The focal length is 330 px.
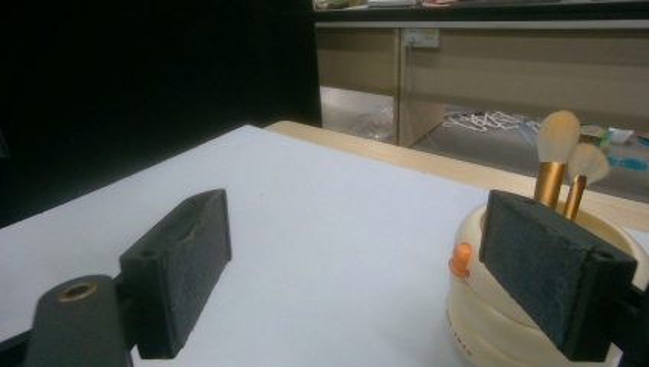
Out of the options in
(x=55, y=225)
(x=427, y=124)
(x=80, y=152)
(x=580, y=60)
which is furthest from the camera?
(x=427, y=124)

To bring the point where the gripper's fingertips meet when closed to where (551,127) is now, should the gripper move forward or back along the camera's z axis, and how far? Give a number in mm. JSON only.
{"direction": "forward", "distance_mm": 108}

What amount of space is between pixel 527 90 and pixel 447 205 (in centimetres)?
125.7

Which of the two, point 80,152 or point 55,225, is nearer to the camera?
point 55,225

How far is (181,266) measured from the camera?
70 millimetres

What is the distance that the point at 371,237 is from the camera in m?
0.362

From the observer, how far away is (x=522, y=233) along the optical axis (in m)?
0.082

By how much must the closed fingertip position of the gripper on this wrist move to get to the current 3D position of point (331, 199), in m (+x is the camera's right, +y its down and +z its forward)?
(0.001, 0.014, 0.320)

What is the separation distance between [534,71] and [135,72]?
4.651 ft

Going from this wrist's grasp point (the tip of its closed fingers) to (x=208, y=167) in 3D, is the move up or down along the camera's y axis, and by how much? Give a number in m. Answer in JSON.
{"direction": "up", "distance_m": 0.034}

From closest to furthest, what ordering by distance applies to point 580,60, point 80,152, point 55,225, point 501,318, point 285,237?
point 501,318 < point 285,237 < point 55,225 < point 80,152 < point 580,60

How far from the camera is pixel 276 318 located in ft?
0.934

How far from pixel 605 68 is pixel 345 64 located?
1.156m

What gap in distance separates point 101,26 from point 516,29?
1.400 meters

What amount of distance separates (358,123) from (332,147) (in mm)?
1707

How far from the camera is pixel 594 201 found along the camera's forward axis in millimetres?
399

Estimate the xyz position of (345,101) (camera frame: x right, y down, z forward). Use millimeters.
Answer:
(166, -650, 2629)

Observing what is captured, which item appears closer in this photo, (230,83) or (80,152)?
(80,152)

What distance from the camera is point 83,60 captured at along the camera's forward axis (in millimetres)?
766

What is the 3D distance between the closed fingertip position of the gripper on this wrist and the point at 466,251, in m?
0.122

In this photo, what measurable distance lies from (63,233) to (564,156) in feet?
1.757

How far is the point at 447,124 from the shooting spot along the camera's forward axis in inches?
85.98

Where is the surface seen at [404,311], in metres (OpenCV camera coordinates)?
(0.068, 0.107, 0.279)

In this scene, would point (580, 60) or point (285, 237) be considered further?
point (580, 60)

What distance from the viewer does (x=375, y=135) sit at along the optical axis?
2.076 meters

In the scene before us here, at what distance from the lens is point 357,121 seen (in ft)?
7.487

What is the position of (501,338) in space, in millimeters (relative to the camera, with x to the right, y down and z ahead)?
(105, 92, 196)
